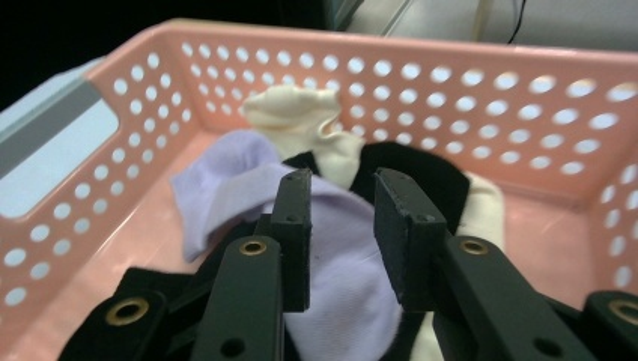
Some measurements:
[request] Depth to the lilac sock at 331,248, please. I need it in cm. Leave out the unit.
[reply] 13.5
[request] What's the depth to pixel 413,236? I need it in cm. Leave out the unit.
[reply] 7.7
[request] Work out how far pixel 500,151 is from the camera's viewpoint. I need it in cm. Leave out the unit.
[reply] 18.1
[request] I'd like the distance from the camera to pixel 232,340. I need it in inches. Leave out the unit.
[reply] 1.9
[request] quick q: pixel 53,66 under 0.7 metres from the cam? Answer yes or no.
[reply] No.
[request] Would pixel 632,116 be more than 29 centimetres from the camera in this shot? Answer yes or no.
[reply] No.
